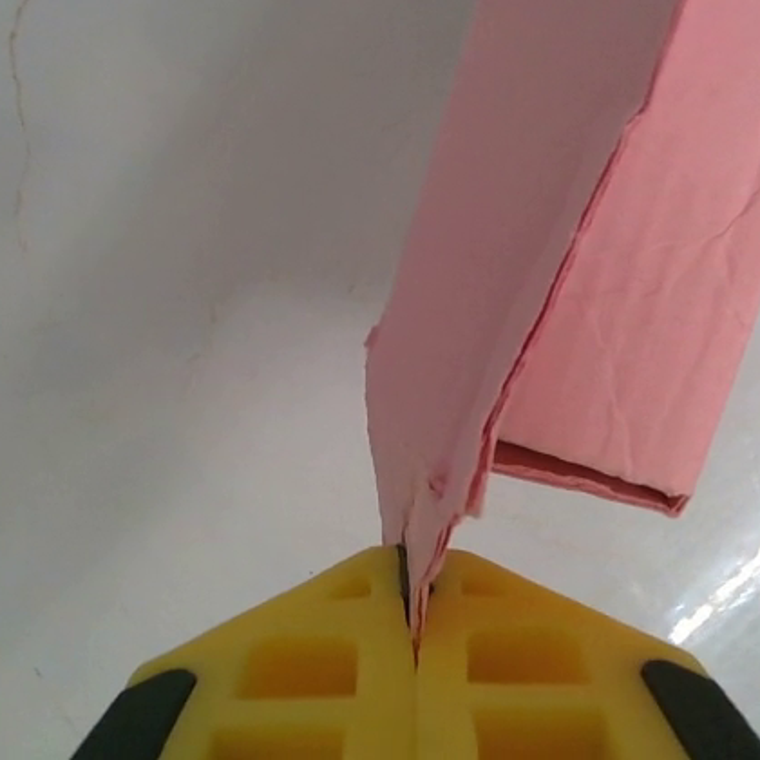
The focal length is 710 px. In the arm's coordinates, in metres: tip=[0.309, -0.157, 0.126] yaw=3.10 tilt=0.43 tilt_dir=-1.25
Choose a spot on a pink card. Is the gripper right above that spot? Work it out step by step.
Pink card: pixel (683, 198)
Where the gripper would land: (480, 428)
Gap right in the image: about 0.032 m
Gap up in the image: about 0.050 m
Image right, in the arm's axes = (cos(yaw), sin(yaw)) = (cos(3.10), sin(3.10)) = (-0.999, 0.042)
Image up, in the arm's axes = (-sin(yaw), cos(yaw)) = (-0.042, -0.999)
Move = gap right * image right + gap up * image up = 0.032 * (-0.999, 0.042) + 0.050 * (-0.042, -0.999) = (-0.034, -0.049) m
Goal = tip + move = (0.309, -0.157) + (-0.034, -0.049) = (0.275, -0.206) m
Length of the move = sqrt((-0.034)^2 + (-0.049)^2) = 0.060 m
Lined up (within 0.02 m)? 0.060 >= 0.02, so no
